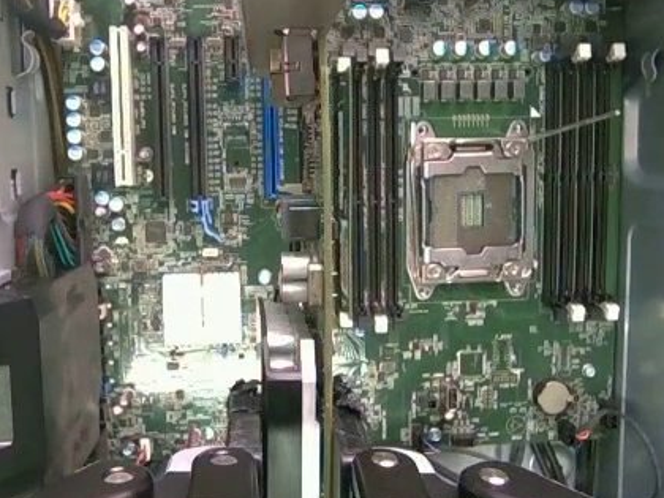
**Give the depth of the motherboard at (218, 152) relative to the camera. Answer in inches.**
13.7 in

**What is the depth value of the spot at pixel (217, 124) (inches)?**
13.6 in

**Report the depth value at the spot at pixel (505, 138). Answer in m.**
0.369 m

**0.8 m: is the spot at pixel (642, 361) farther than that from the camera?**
nope

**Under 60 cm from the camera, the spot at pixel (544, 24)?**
yep

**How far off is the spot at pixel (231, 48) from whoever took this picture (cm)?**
33.4 cm

